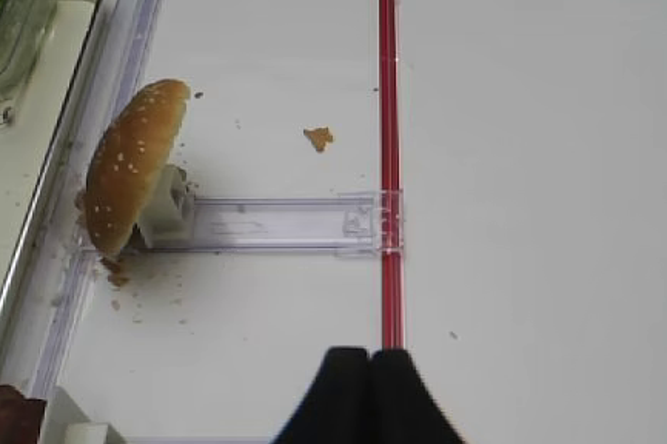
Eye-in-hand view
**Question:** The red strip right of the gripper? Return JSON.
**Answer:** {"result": true}

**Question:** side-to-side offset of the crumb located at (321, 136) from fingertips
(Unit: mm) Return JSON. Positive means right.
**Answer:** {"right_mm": -27}

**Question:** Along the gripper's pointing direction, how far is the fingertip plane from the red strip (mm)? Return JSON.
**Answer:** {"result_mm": 250}

